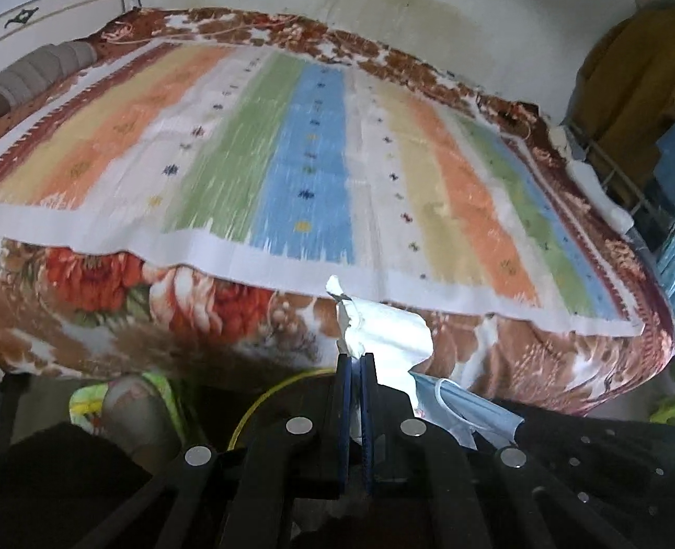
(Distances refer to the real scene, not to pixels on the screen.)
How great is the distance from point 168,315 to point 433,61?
1352mm

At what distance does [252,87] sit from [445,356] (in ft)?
2.10

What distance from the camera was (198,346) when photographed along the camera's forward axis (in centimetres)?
29.7

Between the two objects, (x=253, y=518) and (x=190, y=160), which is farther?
(x=190, y=160)

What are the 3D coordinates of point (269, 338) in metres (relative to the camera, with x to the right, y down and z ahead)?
(-0.066, 0.061, 0.299)

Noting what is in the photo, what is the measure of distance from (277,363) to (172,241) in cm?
16.5

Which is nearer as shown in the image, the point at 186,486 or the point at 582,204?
the point at 186,486

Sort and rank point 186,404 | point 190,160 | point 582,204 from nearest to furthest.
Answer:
point 190,160 < point 186,404 < point 582,204

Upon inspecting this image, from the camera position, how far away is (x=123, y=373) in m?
0.42

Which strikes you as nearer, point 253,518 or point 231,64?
point 253,518

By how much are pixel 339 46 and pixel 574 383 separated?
1218 millimetres

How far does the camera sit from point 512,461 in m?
0.06

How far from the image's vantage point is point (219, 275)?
288mm

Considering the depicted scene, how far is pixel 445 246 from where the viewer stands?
42.1 cm

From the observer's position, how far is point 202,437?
0.48 m

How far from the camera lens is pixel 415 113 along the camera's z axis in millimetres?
779

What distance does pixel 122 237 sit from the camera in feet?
0.90

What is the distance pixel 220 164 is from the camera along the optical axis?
39.6 cm

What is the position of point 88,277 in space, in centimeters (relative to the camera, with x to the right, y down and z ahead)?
(-25.1, 0.0, 25.2)

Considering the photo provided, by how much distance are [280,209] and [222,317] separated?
15.3 cm

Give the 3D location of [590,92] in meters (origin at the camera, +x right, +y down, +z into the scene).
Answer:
(1.126, -0.848, 0.937)

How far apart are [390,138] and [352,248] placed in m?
0.35

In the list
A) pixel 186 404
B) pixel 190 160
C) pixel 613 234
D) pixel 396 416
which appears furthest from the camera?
pixel 613 234
